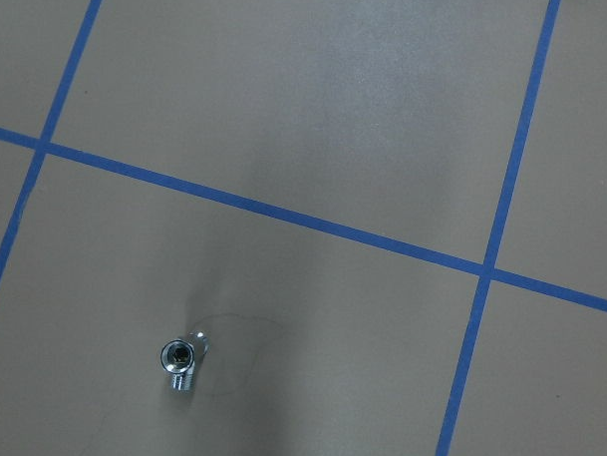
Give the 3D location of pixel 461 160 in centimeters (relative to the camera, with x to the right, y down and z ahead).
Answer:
(14.0, -6.0, 40.4)

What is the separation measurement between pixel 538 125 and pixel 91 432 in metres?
0.466

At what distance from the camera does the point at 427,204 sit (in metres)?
0.400

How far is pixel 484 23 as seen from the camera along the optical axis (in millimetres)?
416

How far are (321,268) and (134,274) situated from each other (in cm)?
16.1

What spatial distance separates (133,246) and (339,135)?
20.4 centimetres

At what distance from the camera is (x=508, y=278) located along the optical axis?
393 mm

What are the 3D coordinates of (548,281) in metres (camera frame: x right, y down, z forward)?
(0.210, 0.046, 0.393)

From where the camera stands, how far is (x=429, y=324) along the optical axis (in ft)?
1.280

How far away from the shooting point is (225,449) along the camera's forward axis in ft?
1.252

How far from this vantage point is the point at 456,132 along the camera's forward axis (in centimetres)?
40.6

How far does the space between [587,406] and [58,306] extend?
0.454 meters

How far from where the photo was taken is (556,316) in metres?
0.390

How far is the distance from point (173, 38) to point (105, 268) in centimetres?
21.4

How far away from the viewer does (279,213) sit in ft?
1.313

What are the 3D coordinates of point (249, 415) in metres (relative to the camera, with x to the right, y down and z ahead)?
(-0.045, 0.156, 0.384)

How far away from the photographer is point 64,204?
40.2cm

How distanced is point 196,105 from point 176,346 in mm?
209
